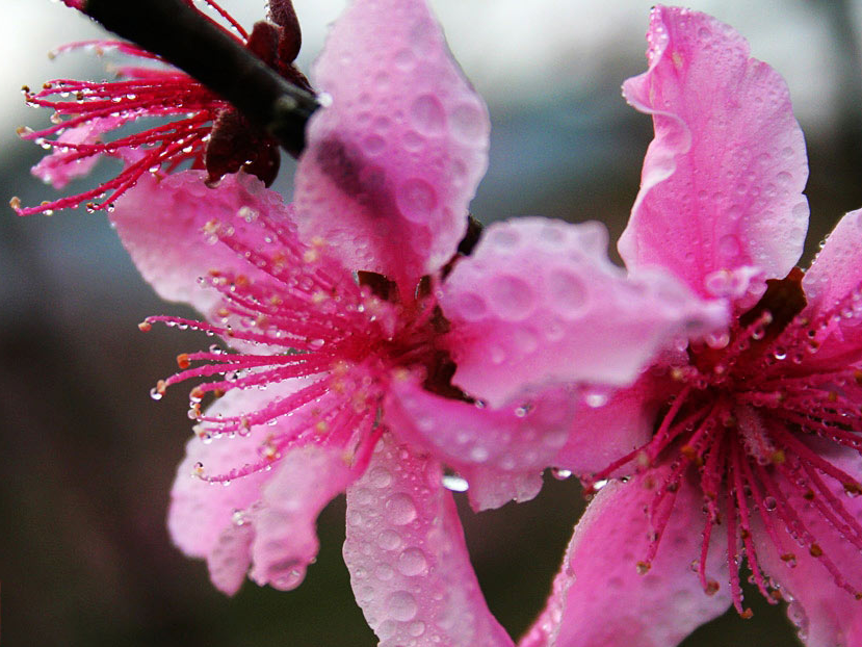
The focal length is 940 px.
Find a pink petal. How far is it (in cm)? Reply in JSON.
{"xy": [714, 157], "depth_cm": 5.4}
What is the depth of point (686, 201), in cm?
5.4
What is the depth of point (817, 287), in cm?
5.6
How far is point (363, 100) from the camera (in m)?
0.047
